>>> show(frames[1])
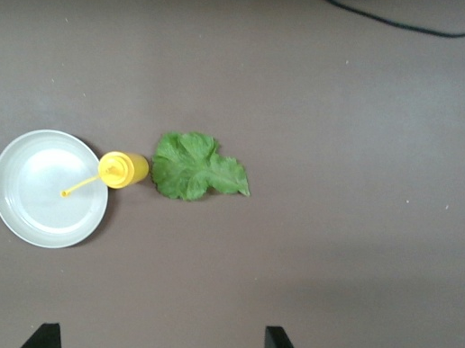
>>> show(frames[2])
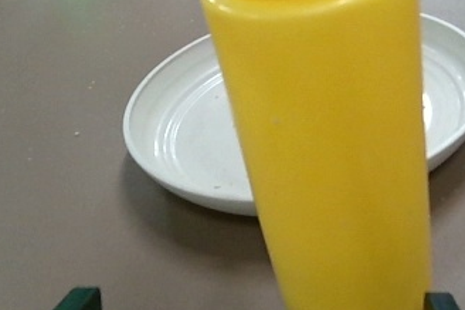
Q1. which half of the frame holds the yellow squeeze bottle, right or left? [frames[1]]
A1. left

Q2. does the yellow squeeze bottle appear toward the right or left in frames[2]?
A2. right

